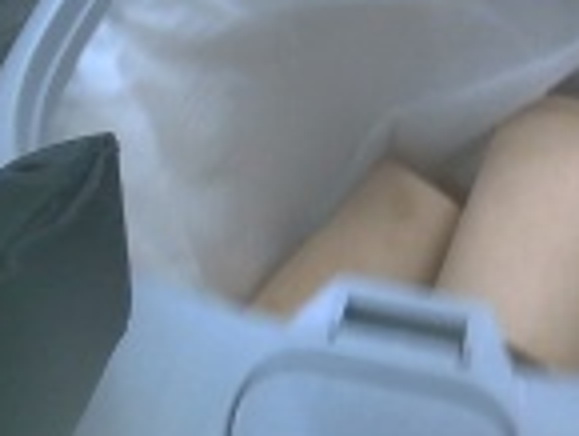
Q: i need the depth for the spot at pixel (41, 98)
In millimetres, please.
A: The camera is 180 millimetres from the spot at pixel (41, 98).
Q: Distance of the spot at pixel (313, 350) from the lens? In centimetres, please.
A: Somewhere near 13 centimetres.
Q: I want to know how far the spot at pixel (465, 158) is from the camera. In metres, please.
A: Looks like 0.31 metres.
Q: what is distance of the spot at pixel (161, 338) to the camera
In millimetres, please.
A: 139 millimetres.
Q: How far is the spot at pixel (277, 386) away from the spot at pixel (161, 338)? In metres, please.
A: The distance is about 0.02 metres.
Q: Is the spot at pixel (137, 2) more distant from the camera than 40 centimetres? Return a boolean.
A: False
